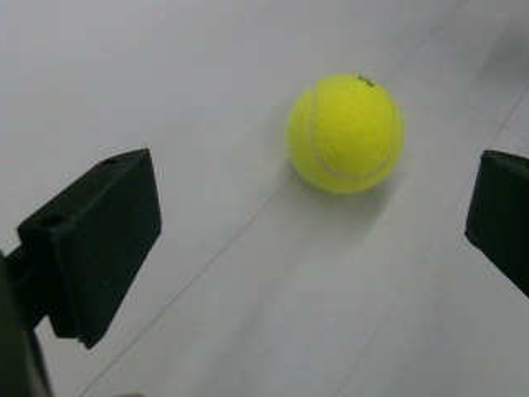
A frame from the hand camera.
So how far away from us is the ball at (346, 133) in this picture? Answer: 17.7 cm
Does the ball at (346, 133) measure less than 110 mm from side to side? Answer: yes
